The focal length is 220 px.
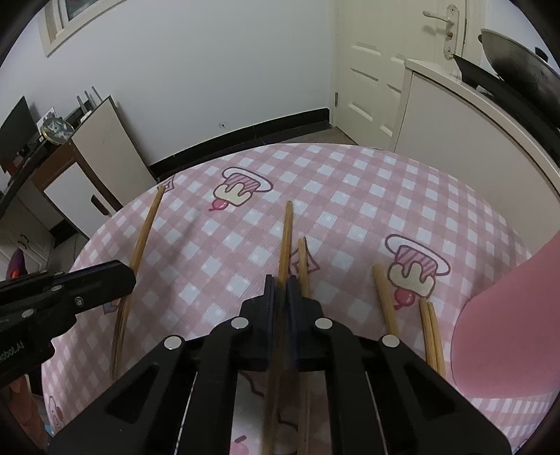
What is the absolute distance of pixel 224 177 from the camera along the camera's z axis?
190 millimetres

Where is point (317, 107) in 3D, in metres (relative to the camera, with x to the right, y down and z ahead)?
(0.291, -0.891, 1.406)

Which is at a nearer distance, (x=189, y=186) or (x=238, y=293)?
(x=238, y=293)

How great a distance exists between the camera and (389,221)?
0.144 m

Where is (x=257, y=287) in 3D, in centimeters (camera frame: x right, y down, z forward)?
(-1.3, 3.6, 12.9)

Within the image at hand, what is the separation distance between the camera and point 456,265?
116 millimetres

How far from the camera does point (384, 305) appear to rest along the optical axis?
11.0 cm

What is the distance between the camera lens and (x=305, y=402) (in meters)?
0.086

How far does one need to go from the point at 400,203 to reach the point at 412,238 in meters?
0.032

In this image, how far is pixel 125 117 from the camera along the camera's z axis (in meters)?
0.943

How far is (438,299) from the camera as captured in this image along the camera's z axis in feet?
0.349

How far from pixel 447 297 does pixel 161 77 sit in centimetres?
141.8

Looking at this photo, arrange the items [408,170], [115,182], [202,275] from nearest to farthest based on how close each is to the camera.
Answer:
[202,275] < [408,170] < [115,182]

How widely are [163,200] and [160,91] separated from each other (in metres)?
1.223

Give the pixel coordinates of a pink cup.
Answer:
[508,326]

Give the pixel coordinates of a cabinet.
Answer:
(84,175)

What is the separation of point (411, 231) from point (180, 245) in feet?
0.564

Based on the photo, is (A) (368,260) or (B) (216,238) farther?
(B) (216,238)

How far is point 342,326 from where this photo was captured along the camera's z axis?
77mm
